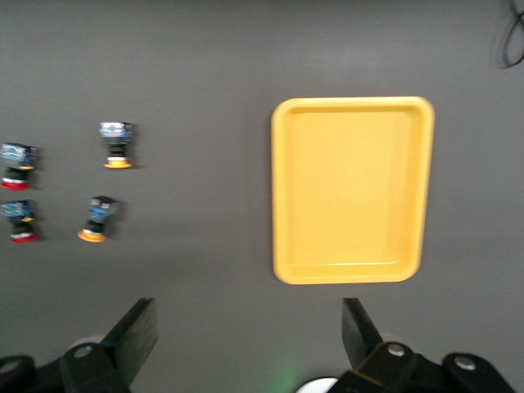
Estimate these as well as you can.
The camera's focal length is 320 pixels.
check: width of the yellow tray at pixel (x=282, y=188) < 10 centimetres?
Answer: no
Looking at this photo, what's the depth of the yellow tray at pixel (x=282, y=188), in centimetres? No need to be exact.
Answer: Around 55 centimetres.
